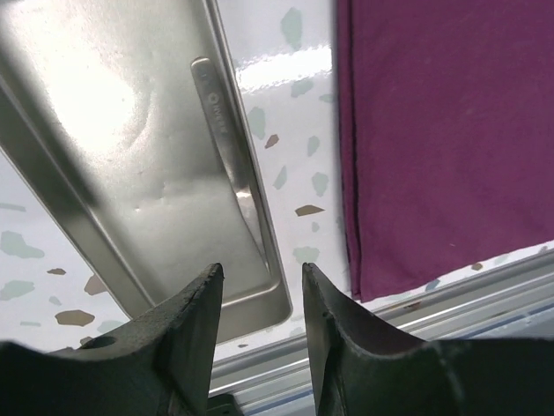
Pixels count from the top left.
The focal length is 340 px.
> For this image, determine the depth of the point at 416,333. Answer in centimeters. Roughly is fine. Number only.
34
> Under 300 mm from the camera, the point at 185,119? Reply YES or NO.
YES
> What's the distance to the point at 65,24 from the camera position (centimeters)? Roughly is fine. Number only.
13
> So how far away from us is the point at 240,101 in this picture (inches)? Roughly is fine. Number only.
6
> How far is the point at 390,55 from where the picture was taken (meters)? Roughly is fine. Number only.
0.16
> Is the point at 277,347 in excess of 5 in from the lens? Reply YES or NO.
YES
